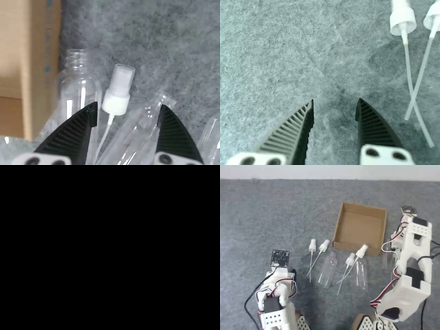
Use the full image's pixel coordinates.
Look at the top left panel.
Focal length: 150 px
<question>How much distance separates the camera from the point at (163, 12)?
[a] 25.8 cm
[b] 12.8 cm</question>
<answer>[b] 12.8 cm</answer>
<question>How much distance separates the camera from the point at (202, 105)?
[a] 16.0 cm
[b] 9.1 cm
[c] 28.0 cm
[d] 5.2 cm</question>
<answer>[a] 16.0 cm</answer>
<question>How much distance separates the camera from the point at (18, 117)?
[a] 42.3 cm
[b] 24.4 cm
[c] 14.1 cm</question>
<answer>[c] 14.1 cm</answer>
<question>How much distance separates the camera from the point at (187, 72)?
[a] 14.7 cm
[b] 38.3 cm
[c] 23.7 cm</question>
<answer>[a] 14.7 cm</answer>
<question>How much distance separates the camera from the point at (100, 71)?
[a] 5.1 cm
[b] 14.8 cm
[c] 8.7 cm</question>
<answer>[b] 14.8 cm</answer>
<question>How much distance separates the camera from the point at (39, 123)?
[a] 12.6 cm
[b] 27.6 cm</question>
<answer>[a] 12.6 cm</answer>
